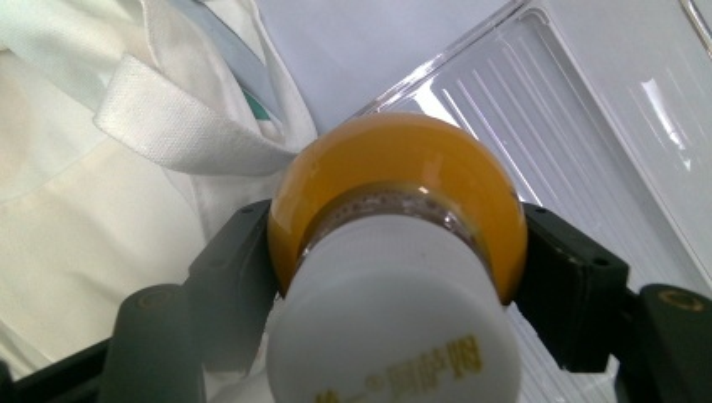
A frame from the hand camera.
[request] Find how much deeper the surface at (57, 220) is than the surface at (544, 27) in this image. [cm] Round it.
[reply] 3
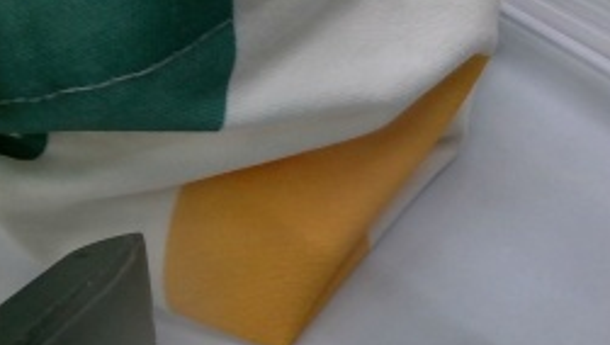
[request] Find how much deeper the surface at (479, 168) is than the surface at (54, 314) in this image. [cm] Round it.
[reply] 10
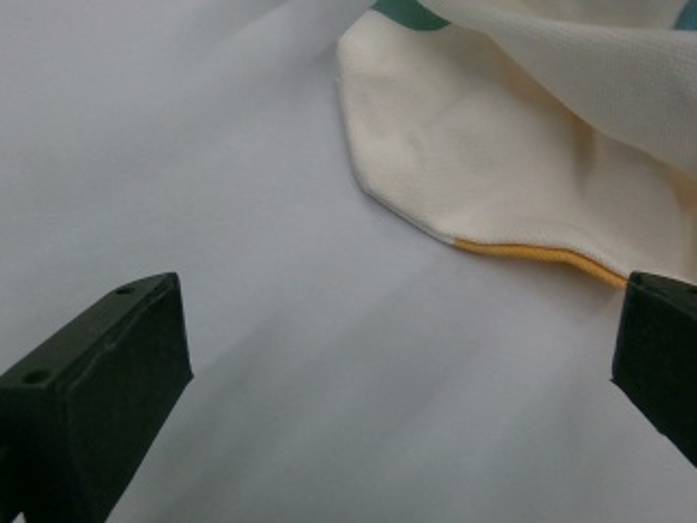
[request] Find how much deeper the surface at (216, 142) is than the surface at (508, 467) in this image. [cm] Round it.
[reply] 2
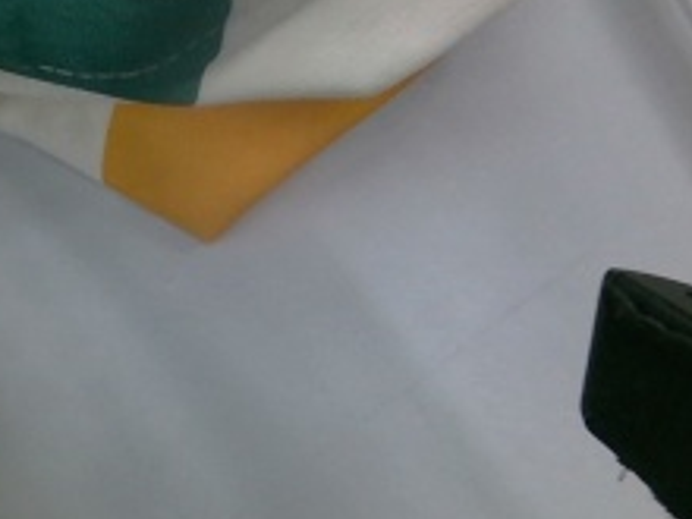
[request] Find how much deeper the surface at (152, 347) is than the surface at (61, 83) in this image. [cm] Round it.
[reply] 8
